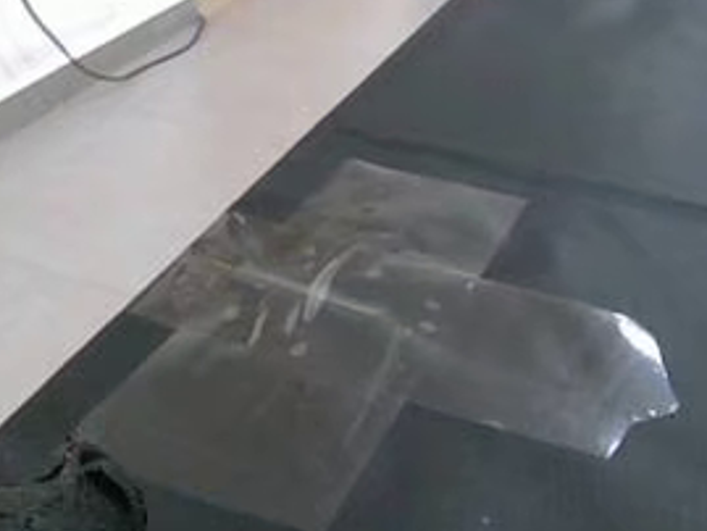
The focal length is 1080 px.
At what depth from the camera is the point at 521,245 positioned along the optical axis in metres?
0.31

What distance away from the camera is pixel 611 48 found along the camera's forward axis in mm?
452

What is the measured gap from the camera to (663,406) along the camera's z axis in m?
0.25

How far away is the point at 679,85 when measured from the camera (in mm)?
430

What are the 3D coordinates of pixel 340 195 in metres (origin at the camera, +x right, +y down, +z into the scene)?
(-0.003, -0.019, 0.327)

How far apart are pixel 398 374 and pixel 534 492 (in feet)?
0.15

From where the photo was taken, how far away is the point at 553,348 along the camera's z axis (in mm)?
268

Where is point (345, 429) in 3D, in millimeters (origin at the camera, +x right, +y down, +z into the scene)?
(-1, 36, 232)

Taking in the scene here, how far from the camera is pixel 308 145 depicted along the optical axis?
356 mm

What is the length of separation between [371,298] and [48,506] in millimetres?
197

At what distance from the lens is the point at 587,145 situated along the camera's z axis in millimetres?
373

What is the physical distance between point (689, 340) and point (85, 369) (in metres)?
0.15

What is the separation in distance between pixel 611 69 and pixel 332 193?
161mm

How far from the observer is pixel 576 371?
26.0cm

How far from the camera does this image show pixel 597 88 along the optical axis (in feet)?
1.37

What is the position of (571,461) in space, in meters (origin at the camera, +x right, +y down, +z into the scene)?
(0.048, 0.043, 0.231)

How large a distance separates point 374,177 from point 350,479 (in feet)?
0.46
